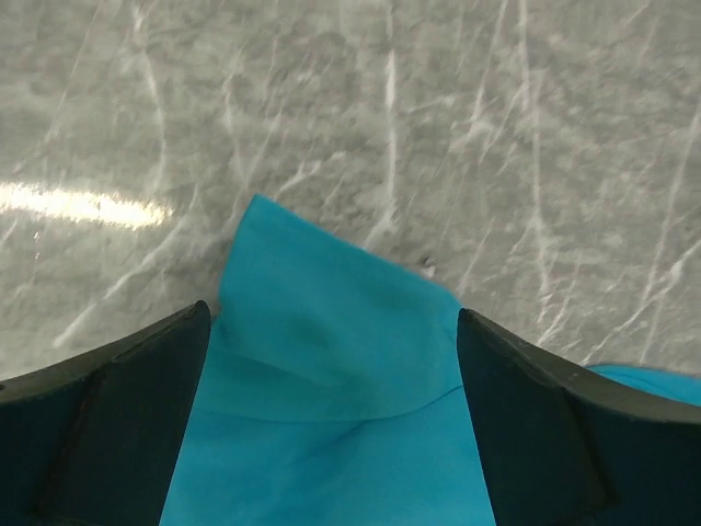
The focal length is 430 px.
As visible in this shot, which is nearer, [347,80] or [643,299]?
[347,80]

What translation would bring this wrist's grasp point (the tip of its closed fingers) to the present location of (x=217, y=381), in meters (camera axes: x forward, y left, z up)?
(0.058, 0.058, -0.038)

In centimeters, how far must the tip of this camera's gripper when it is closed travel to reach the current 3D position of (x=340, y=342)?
7.5

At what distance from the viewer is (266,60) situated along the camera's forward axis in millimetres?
218

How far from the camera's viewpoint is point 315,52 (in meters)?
0.227

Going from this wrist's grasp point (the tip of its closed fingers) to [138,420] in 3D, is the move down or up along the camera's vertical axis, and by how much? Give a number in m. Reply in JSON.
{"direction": "down", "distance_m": 0.019}

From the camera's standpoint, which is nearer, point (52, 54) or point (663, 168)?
point (52, 54)

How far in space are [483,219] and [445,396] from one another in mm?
112

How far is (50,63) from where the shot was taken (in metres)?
0.185

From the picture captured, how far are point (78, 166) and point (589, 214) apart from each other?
0.316 metres

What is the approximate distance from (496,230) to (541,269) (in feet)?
0.154

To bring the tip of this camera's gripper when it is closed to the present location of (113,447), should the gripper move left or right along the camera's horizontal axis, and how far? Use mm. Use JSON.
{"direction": "left", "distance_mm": 44}

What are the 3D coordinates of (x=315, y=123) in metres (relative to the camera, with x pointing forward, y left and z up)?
(0.229, 0.018, 0.076)

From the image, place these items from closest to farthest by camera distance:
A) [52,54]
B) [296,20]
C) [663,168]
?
[52,54]
[296,20]
[663,168]

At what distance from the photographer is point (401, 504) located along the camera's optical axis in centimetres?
24.2

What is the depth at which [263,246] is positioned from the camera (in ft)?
0.704

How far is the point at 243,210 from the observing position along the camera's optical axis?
0.219 meters

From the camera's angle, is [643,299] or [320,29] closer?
[320,29]

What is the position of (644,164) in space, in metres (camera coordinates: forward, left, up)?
(0.322, -0.225, 0.077)

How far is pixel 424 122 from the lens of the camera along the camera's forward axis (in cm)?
25.2

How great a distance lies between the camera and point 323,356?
0.218 metres

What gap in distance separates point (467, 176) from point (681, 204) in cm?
20.9

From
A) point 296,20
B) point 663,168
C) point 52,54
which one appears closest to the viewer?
point 52,54

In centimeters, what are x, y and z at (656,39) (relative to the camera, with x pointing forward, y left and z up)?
(31.8, -23.1, 16.9)

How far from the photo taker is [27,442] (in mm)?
66

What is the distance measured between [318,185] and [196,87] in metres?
0.076

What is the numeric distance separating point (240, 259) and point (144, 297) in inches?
1.94
